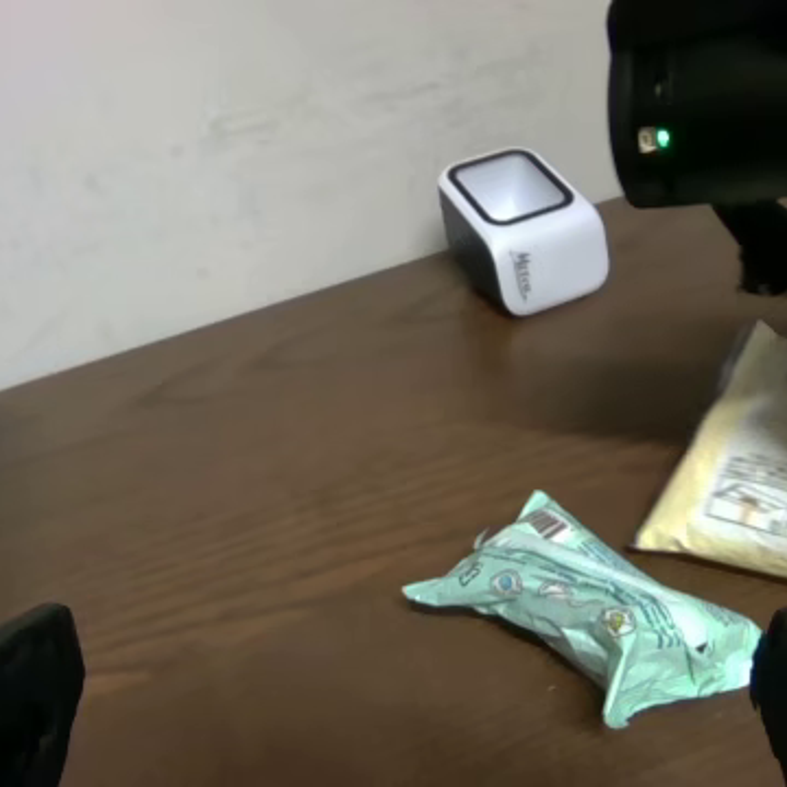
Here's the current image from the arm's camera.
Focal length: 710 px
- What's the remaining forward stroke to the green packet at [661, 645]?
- 10.9cm.
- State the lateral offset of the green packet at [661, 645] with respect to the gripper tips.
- Right: 8.6cm.
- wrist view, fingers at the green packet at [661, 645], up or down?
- Down.
